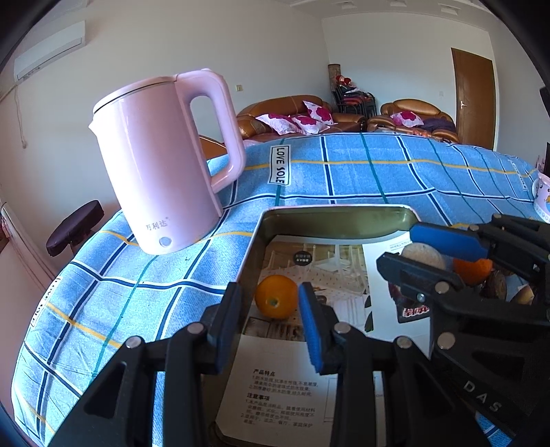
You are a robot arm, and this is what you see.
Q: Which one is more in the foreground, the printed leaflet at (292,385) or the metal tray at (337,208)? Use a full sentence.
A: Of the printed leaflet at (292,385) and the metal tray at (337,208), the lower depth value goes to the printed leaflet.
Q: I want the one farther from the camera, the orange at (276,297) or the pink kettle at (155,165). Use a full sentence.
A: Between the orange at (276,297) and the pink kettle at (155,165), the object deeper in the scene is the pink kettle.
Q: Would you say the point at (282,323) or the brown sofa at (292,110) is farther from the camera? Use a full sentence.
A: As for the point at (282,323) and the brown sofa at (292,110), the farther away is the brown sofa at (292,110).
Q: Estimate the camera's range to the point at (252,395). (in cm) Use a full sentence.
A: The camera sees the point at (252,395) at a depth of 11.0 centimetres.
